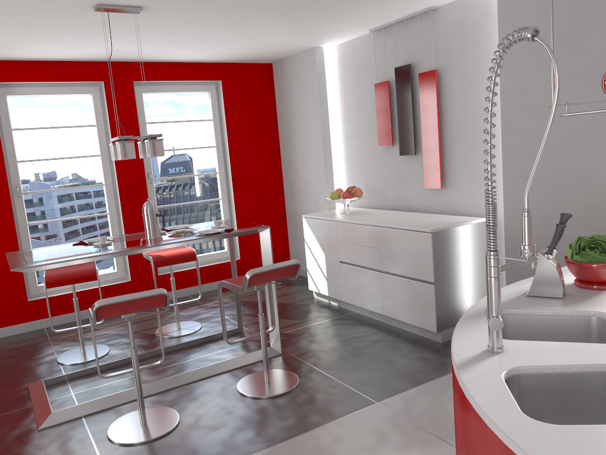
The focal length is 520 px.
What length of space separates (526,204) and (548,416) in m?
0.60

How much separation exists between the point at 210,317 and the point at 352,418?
246 cm

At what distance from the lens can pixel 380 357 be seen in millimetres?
3814

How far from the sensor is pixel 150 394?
138 inches

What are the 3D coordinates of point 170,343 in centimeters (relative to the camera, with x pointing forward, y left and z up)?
(448, 113, -99)

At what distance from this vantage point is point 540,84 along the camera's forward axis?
344cm

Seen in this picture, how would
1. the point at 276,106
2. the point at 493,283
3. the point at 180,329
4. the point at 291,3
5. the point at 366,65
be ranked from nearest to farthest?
the point at 493,283 < the point at 291,3 < the point at 180,329 < the point at 366,65 < the point at 276,106

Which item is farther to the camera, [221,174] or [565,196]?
[221,174]

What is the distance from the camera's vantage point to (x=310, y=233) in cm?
528

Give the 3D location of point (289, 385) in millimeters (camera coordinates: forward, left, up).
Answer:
(3463, 88, -1041)

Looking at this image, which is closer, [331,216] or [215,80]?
[331,216]

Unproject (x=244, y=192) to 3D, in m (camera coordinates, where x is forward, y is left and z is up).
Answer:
(6.29, 0.71, 0.42)

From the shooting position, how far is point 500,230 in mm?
4130

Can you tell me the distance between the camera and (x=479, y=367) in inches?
59.0

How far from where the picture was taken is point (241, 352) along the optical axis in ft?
13.6

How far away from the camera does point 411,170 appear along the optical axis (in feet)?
16.0

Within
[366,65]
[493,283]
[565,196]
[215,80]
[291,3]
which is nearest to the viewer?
[493,283]

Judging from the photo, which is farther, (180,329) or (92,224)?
(92,224)

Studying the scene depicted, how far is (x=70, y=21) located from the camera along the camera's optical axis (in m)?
3.81

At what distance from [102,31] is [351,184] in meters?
2.84

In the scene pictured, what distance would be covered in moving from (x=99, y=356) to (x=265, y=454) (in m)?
2.17

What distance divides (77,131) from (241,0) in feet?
8.64

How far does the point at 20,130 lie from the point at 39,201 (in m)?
0.72
